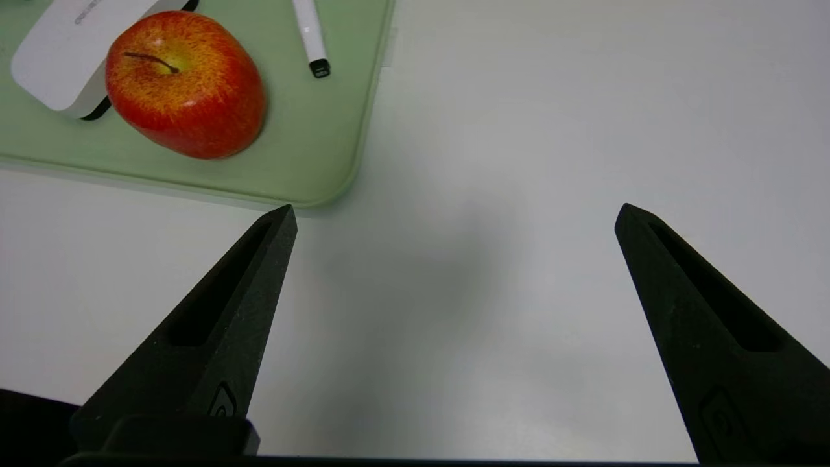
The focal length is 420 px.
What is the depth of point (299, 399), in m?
0.25
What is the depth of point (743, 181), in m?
0.25
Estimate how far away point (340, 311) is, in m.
0.26
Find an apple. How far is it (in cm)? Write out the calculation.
Position in the image: (185, 91)
Opposite edges: (141, 133), (235, 39)
Size in the image = sqrt((235 - 141)^2 + (133 - 39)^2) = 133 px
Real size: about 7.2 cm
Distance = focal length * real size / size in the image = 420 * 7.2 / 133 = 22.7 cm
